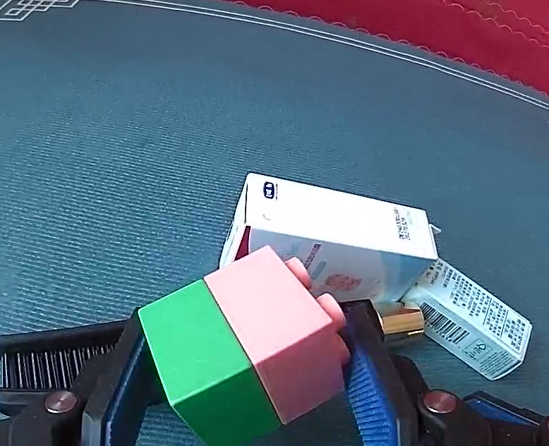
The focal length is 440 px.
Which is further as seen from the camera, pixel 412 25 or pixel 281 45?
pixel 412 25

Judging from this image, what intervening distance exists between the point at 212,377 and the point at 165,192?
13.5 centimetres

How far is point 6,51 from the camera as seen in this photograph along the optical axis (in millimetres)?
258

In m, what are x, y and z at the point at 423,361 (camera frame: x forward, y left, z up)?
(0.174, -0.065, -0.060)

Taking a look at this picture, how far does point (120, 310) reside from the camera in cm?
15.3

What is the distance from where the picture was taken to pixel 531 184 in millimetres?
312

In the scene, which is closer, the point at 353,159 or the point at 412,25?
the point at 353,159

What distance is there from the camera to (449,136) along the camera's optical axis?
324 mm

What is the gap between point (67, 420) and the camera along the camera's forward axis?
2.74 inches

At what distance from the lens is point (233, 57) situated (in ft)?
1.052

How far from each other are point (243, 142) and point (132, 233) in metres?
0.095

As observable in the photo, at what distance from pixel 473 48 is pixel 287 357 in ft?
1.991

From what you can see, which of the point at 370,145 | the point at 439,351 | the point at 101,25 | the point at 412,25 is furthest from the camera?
the point at 412,25

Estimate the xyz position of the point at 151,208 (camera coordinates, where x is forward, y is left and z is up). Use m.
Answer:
(0.193, 0.056, 0.006)

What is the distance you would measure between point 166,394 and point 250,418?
21 millimetres

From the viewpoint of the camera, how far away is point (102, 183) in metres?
0.195

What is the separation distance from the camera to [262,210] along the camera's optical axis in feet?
0.473

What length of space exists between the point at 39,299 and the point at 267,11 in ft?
1.253

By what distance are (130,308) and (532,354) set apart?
0.196 metres

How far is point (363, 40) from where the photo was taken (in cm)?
43.0

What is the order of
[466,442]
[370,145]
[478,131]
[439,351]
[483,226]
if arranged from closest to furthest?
[466,442]
[439,351]
[483,226]
[370,145]
[478,131]

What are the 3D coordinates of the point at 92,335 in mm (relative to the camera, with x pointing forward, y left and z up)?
(127, 58, -37)
